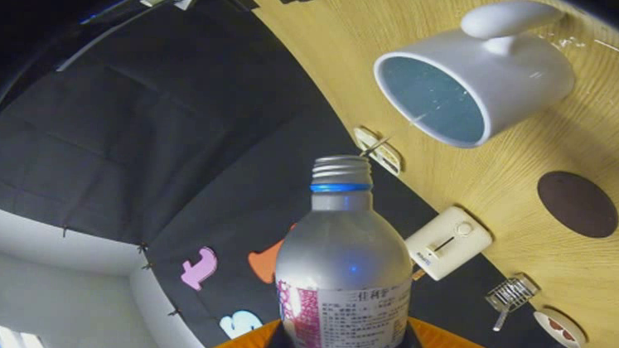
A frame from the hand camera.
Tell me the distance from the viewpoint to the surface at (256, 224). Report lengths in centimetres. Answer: 100.1cm.
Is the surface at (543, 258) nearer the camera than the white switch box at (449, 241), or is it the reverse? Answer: The surface at (543, 258).
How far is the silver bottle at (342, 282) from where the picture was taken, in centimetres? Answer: 9.0cm.
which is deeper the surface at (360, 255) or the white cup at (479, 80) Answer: The surface at (360, 255).
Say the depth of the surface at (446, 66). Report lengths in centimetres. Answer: 7.0cm.
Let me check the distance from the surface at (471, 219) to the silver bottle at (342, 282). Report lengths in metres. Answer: 0.366m.
